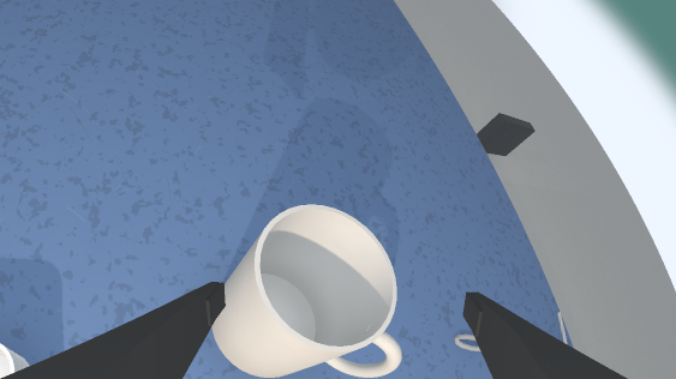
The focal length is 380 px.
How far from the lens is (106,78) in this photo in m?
0.325

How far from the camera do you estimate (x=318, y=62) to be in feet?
1.683

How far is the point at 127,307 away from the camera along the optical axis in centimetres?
23.6

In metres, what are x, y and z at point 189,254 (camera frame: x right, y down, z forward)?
(-0.116, 0.051, 0.282)

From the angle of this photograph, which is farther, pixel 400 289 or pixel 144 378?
pixel 400 289

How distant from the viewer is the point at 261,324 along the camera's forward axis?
0.188m

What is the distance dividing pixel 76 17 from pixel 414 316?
498 mm

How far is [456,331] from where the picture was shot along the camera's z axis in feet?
1.215

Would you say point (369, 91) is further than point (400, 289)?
Yes

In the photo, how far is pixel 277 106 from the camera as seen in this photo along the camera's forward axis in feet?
1.391

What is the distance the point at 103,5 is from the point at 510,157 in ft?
7.234

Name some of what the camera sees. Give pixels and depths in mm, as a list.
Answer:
- mug [311, 295]: 301 mm

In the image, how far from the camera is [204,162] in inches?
13.21

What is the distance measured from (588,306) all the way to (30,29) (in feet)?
7.825

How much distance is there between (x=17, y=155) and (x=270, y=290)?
0.244m

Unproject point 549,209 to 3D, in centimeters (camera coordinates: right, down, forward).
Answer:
(126.0, 12.3, 205.5)

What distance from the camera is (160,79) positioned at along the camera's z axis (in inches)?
14.16
